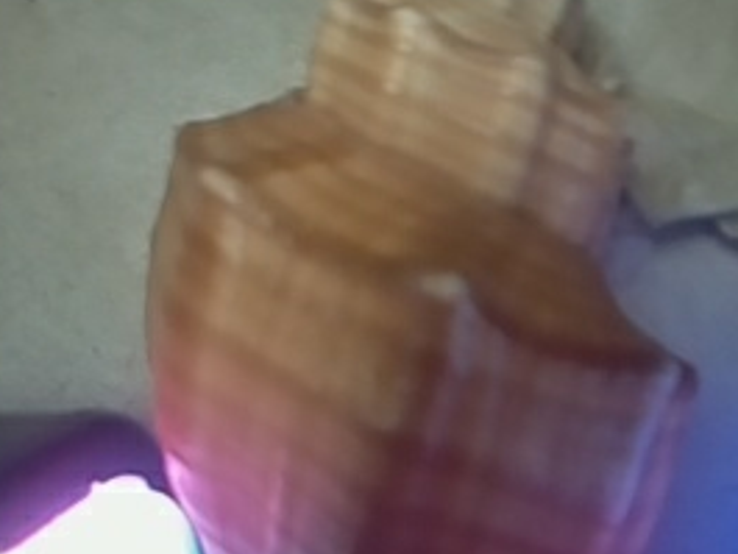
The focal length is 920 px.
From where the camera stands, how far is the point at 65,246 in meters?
0.071

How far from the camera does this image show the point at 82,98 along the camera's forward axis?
72 millimetres

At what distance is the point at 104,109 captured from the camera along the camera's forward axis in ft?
0.236

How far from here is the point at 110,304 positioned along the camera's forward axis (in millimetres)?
71

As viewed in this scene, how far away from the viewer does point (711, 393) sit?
0.216 feet

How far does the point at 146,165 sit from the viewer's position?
2.82 inches

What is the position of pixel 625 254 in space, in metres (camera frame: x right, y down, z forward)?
(0.019, -0.001, 0.068)

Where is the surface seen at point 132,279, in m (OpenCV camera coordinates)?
(-0.017, 0.000, 0.071)

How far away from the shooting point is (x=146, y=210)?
0.071 meters

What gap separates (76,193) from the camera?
0.235 feet

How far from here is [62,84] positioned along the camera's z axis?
72 millimetres
